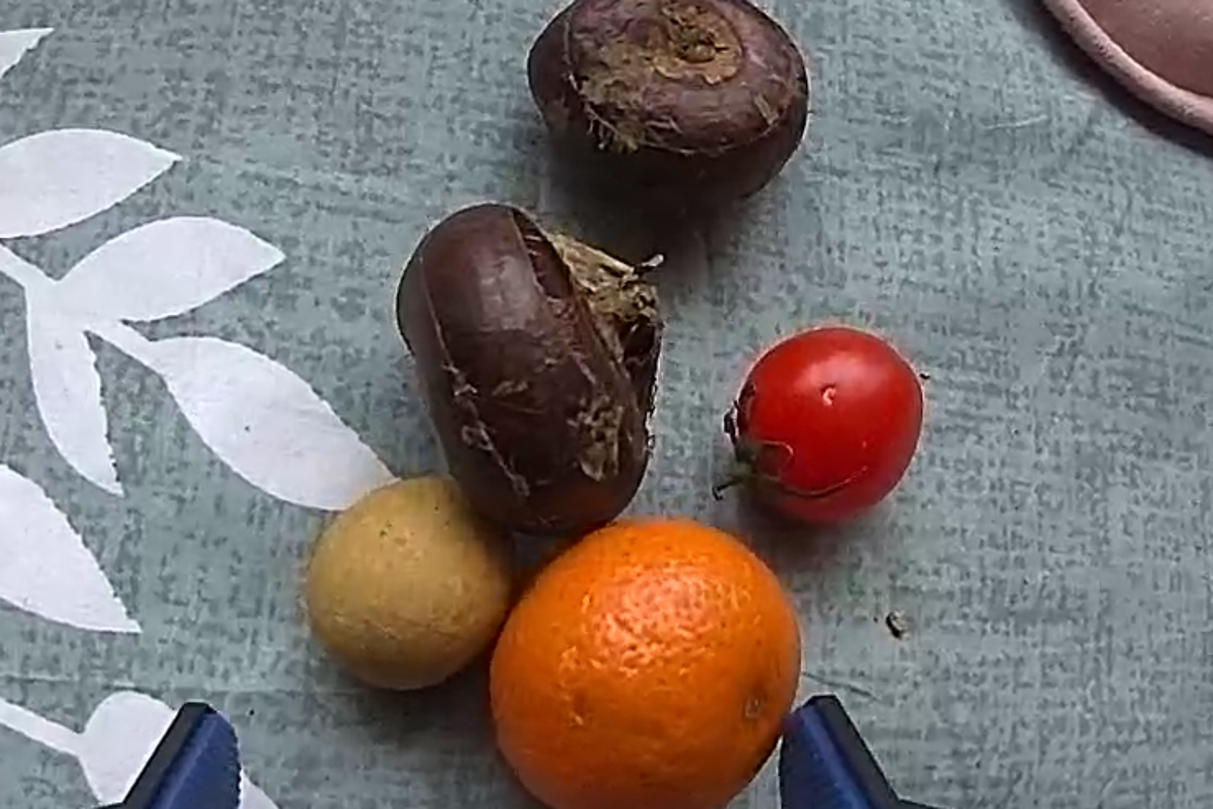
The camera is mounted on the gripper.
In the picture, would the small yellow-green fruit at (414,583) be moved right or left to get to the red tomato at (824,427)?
right
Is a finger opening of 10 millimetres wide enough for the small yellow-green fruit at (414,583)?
no
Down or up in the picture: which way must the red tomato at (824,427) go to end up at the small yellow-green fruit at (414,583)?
down
